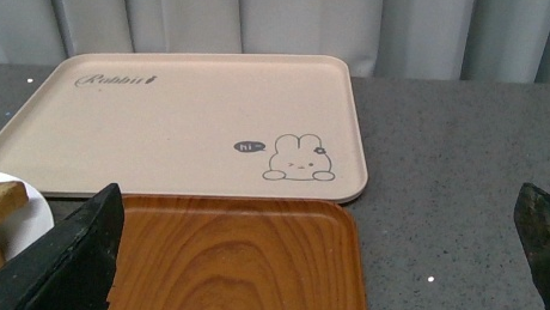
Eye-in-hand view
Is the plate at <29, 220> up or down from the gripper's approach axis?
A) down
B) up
A

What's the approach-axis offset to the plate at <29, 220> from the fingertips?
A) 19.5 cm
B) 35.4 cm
A

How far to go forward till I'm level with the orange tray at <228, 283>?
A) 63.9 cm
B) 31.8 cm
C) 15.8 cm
C

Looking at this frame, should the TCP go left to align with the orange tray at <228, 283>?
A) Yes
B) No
A

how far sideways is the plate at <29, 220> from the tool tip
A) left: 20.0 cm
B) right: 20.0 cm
A

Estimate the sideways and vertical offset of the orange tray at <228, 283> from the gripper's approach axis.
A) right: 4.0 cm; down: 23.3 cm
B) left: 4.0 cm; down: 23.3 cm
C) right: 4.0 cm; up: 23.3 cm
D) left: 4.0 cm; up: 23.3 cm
B

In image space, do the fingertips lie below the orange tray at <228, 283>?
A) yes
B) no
B

